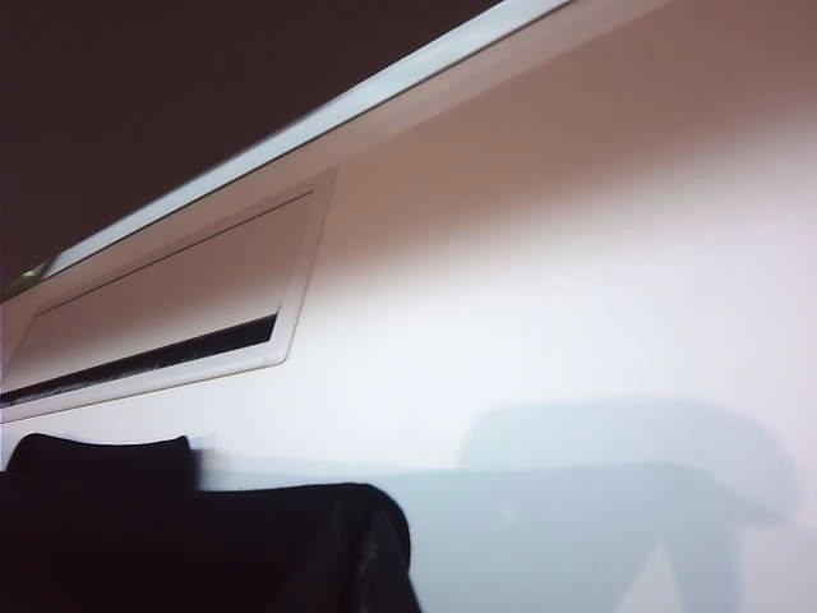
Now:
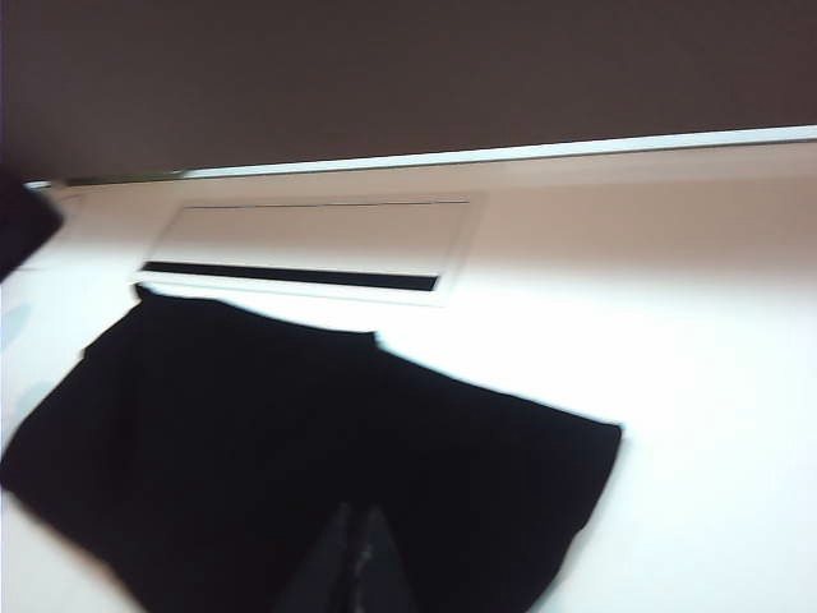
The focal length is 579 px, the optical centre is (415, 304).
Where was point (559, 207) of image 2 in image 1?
[426, 153]
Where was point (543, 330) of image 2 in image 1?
[421, 356]
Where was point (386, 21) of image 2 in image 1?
out of view
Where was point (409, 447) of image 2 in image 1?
out of view
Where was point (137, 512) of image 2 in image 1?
out of view
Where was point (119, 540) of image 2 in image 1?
out of view
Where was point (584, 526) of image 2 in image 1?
out of view
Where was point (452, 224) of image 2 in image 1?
[295, 230]
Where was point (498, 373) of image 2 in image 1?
[362, 455]
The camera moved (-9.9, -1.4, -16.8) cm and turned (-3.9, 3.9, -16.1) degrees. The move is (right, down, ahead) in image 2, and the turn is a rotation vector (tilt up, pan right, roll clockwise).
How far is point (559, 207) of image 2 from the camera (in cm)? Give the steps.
In image 1: (426, 153)
Lens distortion: small
Without the rotation = (426, 153) rotated by (3.9, -3.9, 16.1) degrees = (435, 115)
Disparity in x = 435 - 559 = -124 px
Pixels from centre = 435 - 415 = 20 px
Depth = (focal length * move right - pixels from centre * move ahead) / disparity = (579 * (-9.9) - 20 * (-16.8)) / (-124) = (-5732.1 - (-336)) / (-124) = -5396.1 / (-124) = 43.5 cm
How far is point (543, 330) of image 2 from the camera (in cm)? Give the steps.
In image 1: (421, 356)
Lens distortion: small
Without the rotation = (421, 356) rotated by (3.9, -3.9, 16.1) degrees = (373, 311)
Disparity in x = 373 - 543 = -170 px
Pixels from centre = 373 - 415 = -42 px
Depth = (focal length * move right - pixels from centre * move ahead) / disparity = (579 * (-9.9) - (-42) * (-16.8)) / (-170) = (-5732.1 - 705.6) / (-170) = -6437.7 / (-170) = 37.9 cm
